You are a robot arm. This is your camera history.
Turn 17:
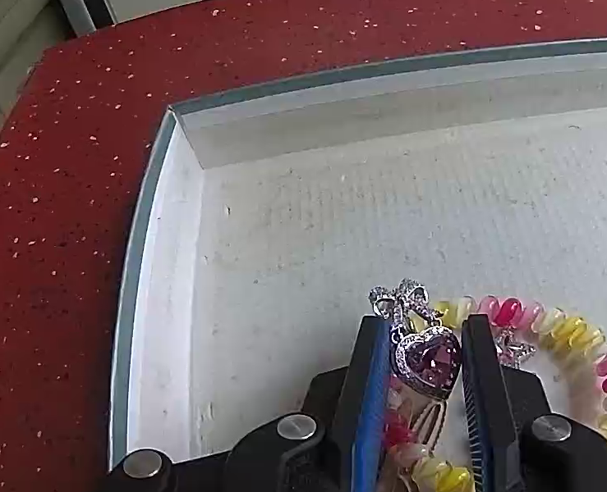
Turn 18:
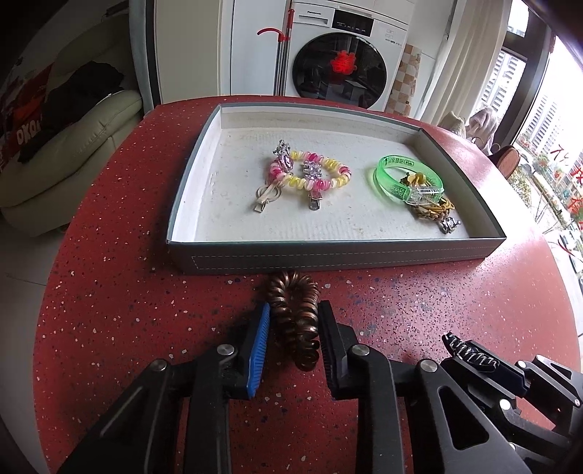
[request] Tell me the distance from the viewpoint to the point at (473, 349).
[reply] Around 0.091 meters.
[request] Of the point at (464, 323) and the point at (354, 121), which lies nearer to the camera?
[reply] The point at (464, 323) sits closer.
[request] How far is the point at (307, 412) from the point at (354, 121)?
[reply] That's roughly 0.312 meters.
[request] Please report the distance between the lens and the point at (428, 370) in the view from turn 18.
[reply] 0.061 meters from the camera.
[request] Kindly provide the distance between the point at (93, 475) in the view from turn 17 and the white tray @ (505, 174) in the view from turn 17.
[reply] About 0.184 meters.
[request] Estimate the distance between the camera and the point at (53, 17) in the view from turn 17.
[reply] Estimated at 0.835 meters.
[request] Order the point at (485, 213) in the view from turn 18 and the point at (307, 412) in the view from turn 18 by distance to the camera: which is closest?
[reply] The point at (307, 412) in the view from turn 18 is nearer.
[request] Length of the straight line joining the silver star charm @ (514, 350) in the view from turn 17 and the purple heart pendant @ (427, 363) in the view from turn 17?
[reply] Around 0.026 meters, point to point.
